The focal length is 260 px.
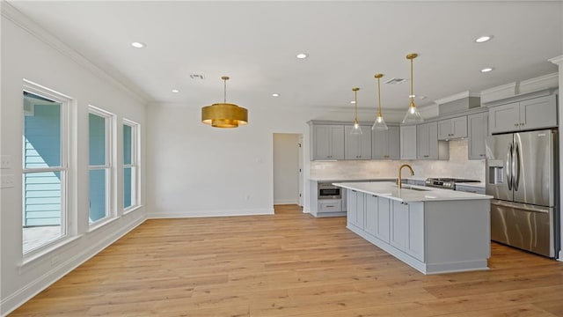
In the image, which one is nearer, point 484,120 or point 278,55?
point 278,55

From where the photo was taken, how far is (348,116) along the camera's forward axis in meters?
7.15

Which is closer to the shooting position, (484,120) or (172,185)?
(484,120)

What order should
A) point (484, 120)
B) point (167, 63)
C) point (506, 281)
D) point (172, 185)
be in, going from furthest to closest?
point (172, 185) > point (484, 120) > point (167, 63) > point (506, 281)

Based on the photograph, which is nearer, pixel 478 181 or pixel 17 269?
pixel 17 269

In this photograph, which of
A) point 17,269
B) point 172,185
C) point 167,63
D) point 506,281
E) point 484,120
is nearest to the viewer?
point 17,269

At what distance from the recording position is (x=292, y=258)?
364cm

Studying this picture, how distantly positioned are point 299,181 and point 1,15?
22.3 ft

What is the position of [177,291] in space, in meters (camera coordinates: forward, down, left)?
(2.72, 1.39, 1.09)

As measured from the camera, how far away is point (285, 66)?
375 cm

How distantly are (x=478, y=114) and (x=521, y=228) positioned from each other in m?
2.16

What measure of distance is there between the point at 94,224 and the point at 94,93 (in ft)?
6.32

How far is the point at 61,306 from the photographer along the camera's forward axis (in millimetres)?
2439

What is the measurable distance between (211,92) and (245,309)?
4.04 metres

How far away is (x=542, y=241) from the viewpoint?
363 centimetres

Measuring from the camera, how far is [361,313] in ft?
7.61

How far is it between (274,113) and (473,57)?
427 centimetres

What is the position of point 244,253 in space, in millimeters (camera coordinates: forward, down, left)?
(3859, 1396, 552)

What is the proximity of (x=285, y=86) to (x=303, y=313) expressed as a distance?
12.0 ft

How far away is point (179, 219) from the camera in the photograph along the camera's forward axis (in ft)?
19.9

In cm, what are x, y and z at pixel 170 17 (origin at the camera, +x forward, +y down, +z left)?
(247, -133, 105)

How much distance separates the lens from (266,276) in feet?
10.1

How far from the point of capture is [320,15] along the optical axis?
8.04ft
